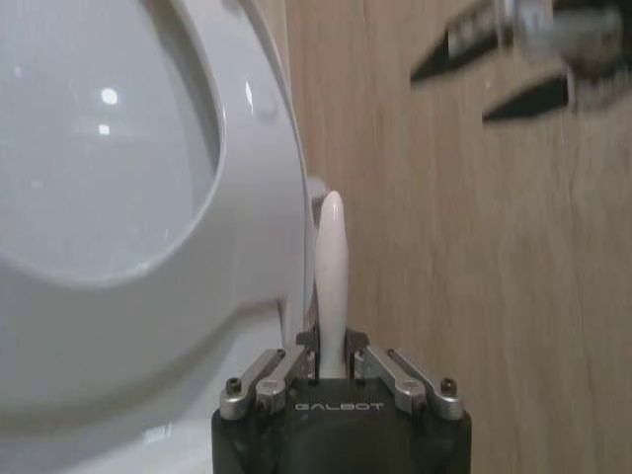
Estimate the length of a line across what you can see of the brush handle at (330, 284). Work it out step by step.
True span ~ 1.8 cm
Opposite edges: (316, 284), (348, 284)
Span in pixels = 348 - 316 = 32 px
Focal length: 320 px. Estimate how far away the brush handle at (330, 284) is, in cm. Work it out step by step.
Depth = focal length * true span / span in pixels = 320 * 1.8 / 32 = 18.0 cm
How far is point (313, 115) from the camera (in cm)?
76.2
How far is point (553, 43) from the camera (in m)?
0.18
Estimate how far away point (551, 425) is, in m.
0.43
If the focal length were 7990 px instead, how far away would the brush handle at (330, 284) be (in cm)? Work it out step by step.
Depth = focal length * true span / span in pixels = 7990 * 1.8 / 32 = 449.4 cm
